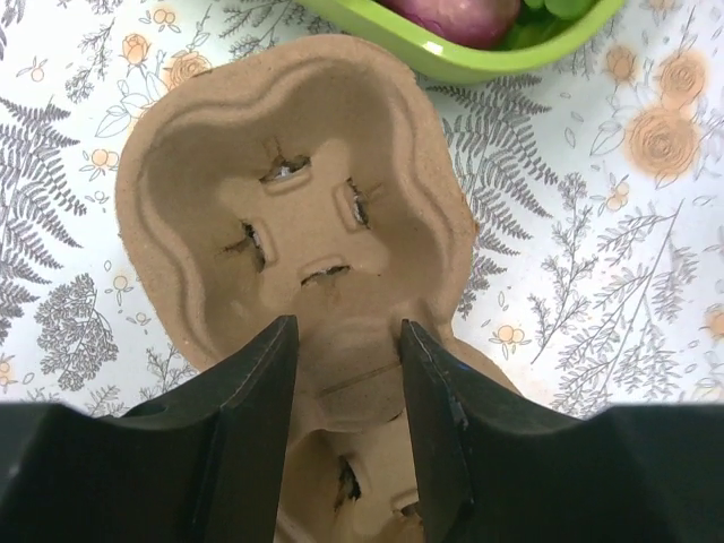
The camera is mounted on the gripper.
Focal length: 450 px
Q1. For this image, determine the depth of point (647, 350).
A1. 276mm

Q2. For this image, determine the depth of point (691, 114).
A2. 273mm

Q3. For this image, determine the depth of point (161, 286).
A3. 143mm

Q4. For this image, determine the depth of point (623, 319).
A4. 276mm

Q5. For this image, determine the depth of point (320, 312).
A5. 164mm

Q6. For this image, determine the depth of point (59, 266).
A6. 284mm

